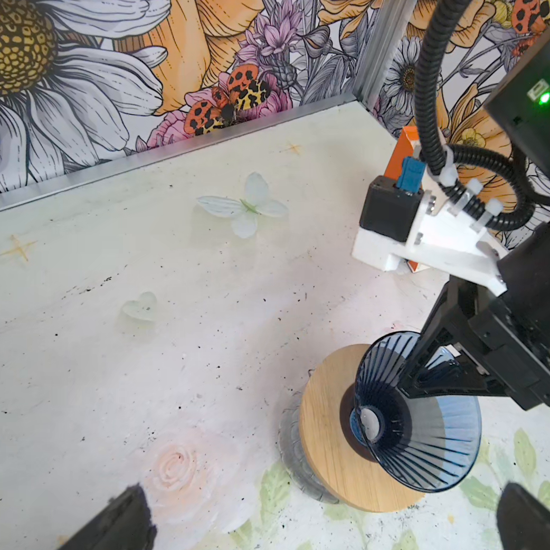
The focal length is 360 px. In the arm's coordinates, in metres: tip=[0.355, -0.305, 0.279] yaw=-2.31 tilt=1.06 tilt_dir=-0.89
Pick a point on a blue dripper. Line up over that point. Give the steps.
Blue dripper: pixel (435, 438)
Spot straight below the gripper: (242, 538)
Gap right in the picture ≈ 0.123 m
Gap up in the picture ≈ 0.055 m
Picture right, in the arm's axes = (cos(yaw), sin(yaw)) = (cos(-2.31), sin(-2.31)) = (-0.674, -0.739)
Picture up, in the arm's axes = (-sin(yaw), cos(yaw)) = (0.739, -0.674)
Move = gap right * picture right + gap up * picture up = 0.123 * (-0.674, -0.739) + 0.055 * (0.739, -0.674) = (-0.042, -0.128) m
Target = tip + move = (0.355, -0.305) + (-0.042, -0.128) = (0.313, -0.433) m
Distance to move = sqrt((-0.042)^2 + (-0.128)^2) = 0.135 m
Lined up before the move (within 0.02 m)? 0.135 >= 0.02, so no
